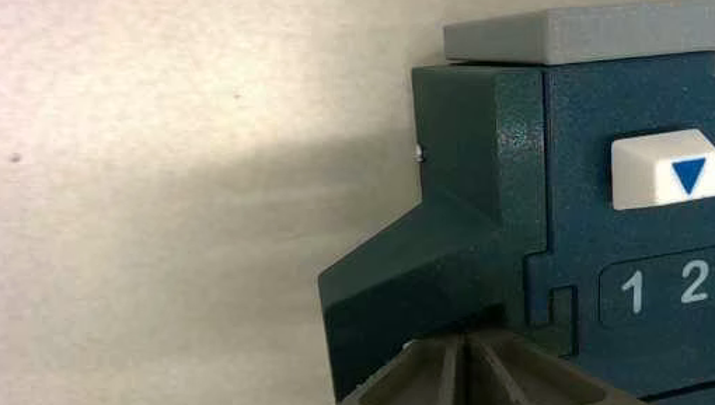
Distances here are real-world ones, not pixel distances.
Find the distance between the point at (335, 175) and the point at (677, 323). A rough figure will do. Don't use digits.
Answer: Eleven centimetres.
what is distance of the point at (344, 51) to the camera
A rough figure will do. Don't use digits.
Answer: Nineteen centimetres.
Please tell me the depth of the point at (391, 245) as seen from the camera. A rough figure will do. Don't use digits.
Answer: Thirteen centimetres.
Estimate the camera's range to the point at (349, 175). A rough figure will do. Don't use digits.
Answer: Twenty centimetres.
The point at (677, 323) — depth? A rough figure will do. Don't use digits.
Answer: Twelve centimetres.
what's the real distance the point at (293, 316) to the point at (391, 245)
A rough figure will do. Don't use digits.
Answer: Nine centimetres.
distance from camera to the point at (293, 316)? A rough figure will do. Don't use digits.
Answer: Twenty-one centimetres.
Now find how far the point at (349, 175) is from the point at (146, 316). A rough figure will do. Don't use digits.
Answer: Eight centimetres.
